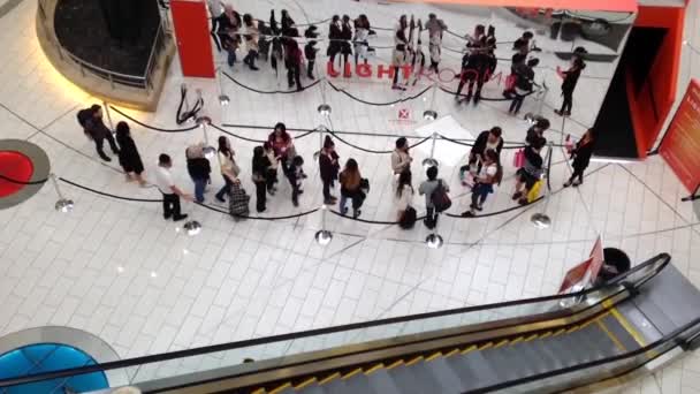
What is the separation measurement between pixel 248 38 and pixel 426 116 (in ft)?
11.8

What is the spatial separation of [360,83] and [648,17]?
5314mm

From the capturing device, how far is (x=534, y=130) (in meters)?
10.6

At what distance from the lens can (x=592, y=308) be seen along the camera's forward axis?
9406 millimetres

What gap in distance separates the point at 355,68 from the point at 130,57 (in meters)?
4.35

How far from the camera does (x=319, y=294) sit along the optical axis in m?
9.80

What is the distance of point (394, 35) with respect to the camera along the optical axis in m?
11.9

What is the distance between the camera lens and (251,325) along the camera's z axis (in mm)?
9406

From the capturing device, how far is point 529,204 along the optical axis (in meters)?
11.3

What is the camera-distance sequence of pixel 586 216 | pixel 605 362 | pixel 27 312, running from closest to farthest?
1. pixel 605 362
2. pixel 27 312
3. pixel 586 216

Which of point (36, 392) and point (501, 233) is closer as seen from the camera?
point (36, 392)

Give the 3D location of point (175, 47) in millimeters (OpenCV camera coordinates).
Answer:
(-3520, -3009, 13617)

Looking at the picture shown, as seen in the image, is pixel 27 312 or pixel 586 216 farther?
pixel 586 216

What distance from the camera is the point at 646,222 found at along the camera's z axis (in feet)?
36.4

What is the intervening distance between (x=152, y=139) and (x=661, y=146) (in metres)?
9.13

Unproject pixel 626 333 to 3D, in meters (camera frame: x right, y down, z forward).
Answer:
(3.79, 1.87, 9.23)

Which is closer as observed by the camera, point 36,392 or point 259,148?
point 36,392

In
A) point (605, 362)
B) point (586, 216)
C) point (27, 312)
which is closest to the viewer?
point (605, 362)

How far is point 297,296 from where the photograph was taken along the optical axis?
9758mm

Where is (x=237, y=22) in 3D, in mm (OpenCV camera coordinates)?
(-1930, -2999, 11602)

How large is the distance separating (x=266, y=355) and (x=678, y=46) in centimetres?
919

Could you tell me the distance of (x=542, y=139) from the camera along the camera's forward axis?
1052cm

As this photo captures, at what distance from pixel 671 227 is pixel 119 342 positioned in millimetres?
8737
